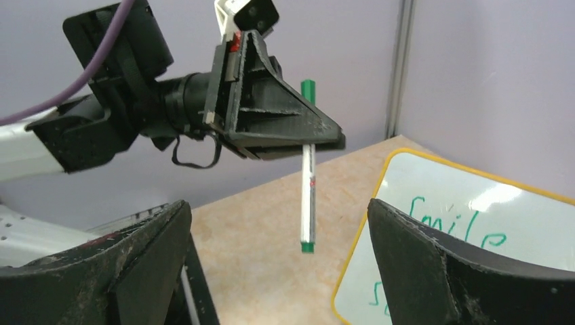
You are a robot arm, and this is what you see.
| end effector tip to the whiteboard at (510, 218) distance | 33 centimeters |
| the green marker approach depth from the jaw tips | 13 centimeters |
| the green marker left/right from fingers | right: 2 centimeters |
